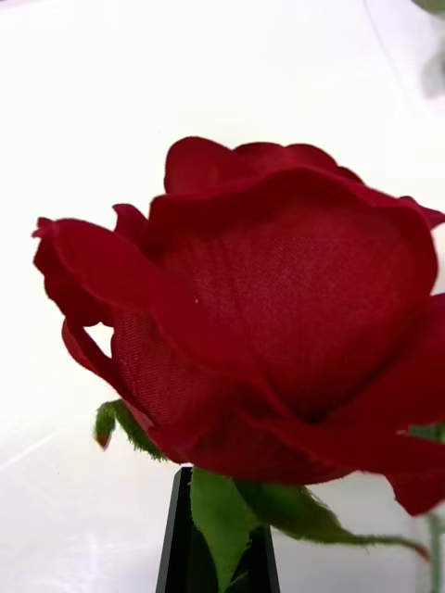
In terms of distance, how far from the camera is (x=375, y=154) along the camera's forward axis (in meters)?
0.270

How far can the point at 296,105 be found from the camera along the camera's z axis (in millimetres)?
269

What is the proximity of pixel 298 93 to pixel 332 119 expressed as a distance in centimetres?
3.2

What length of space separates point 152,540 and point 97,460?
0.059 meters

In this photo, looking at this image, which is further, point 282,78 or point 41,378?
point 282,78

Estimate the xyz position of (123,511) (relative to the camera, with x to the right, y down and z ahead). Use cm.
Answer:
(-5.9, 13.1, 21.9)

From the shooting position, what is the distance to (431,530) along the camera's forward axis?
238 millimetres

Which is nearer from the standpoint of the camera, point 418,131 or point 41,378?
point 41,378

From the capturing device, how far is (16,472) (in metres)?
0.215

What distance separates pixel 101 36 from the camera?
259mm

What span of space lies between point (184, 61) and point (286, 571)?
0.353 meters

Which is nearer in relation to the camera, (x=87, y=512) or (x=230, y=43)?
(x=87, y=512)

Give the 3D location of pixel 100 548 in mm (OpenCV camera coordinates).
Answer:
(-72, 150, 215)

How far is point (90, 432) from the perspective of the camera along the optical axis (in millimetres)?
223

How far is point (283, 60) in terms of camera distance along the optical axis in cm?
27.2

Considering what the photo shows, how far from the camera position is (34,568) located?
0.687 feet

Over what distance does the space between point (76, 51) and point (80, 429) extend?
0.851ft
